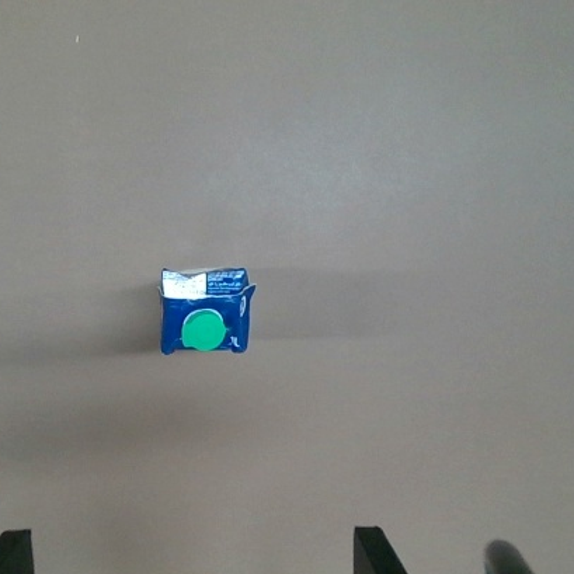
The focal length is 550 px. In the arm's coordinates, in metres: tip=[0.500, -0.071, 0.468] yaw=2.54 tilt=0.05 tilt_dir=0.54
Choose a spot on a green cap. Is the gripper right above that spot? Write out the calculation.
Green cap: at (202, 326)
Spot straight below the gripper: (224, 325)
Offset right in the image ≈ -0.011 m
Offset up in the image ≈ 0.027 m
Image right, in the arm's axes = (cos(yaw), sin(yaw)) = (cos(2.54), sin(2.54)) = (-0.824, 0.566)
Image up, in the arm's axes = (-sin(yaw), cos(yaw)) = (-0.566, -0.824)
Move = offset right × image right + offset up × image up = -0.011 × (-0.824, 0.566) + 0.027 × (-0.566, -0.824) = (-0.006, -0.028) m
Target = tip + move = (0.500, -0.071) + (-0.006, -0.028) = (0.494, -0.099) m
Distance to move = √((-0.006)² + (-0.028)²) = 0.029 m
Lined up (within 0.02 m)? 0.029 ≥ 0.02, so no
